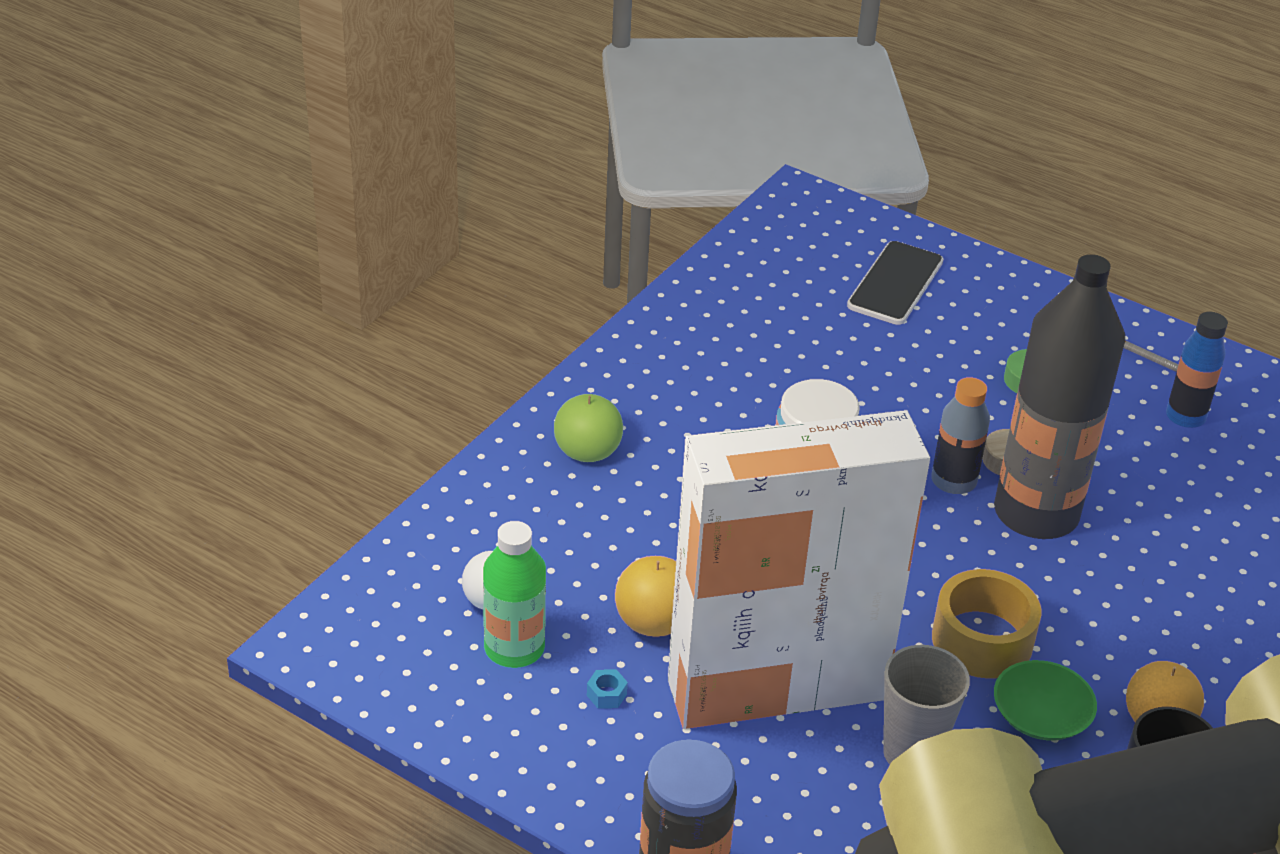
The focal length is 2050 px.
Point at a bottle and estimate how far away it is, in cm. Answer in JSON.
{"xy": [1061, 406], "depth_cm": 194.2}
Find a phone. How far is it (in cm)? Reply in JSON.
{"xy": [895, 282], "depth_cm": 235.5}
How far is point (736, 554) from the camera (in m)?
1.712
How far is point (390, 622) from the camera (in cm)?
193.3
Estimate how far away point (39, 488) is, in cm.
300.2
